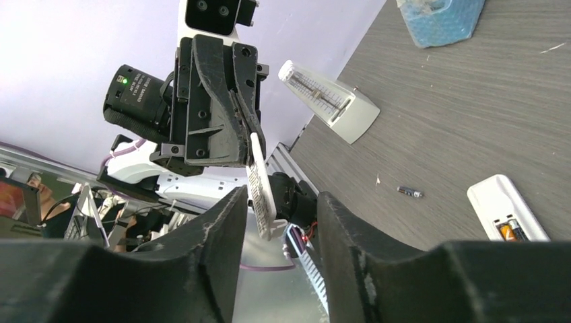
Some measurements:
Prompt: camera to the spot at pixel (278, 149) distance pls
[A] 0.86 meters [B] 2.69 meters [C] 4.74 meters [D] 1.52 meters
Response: A

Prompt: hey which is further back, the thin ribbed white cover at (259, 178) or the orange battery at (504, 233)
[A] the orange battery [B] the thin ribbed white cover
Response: A

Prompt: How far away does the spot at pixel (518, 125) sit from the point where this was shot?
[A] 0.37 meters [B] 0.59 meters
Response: A

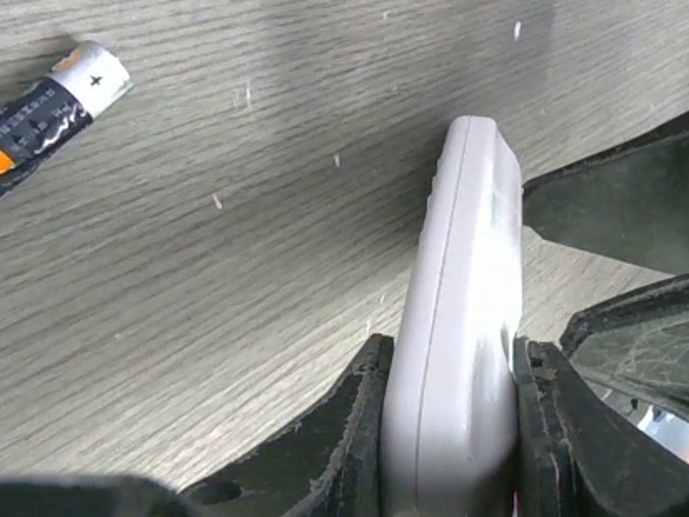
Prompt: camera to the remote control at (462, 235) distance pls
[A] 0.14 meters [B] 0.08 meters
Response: A

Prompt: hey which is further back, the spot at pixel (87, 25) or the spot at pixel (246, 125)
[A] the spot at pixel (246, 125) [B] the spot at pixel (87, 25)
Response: A

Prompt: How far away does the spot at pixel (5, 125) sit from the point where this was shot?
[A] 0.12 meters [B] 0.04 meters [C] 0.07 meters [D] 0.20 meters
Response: A

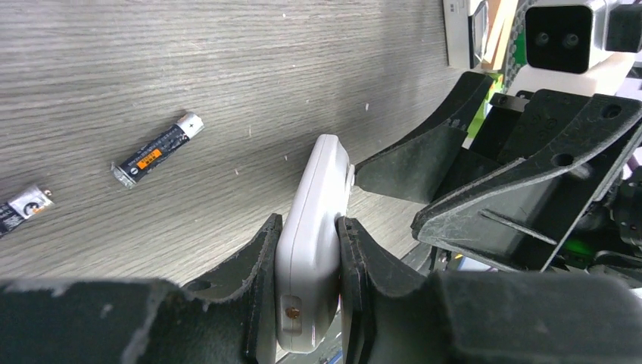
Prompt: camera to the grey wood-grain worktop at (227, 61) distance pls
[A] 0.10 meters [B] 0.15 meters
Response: B

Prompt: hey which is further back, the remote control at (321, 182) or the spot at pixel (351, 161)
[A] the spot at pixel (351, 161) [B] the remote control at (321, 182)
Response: A

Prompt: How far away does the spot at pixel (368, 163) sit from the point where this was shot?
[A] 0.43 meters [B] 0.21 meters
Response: B

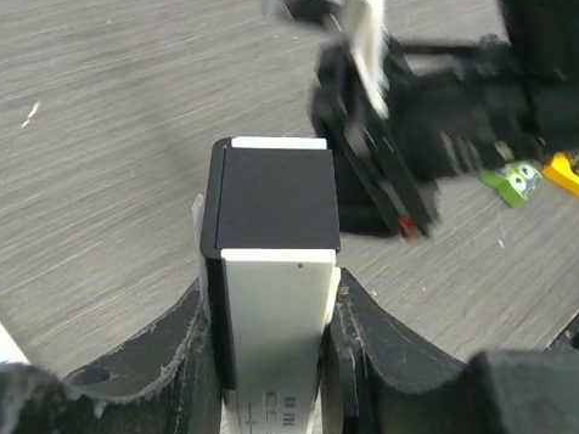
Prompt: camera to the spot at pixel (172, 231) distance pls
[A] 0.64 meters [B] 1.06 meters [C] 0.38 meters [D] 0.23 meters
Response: C

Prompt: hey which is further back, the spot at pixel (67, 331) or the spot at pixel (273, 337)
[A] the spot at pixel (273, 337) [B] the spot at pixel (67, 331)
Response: B

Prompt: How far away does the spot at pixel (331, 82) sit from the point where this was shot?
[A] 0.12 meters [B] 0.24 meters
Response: B

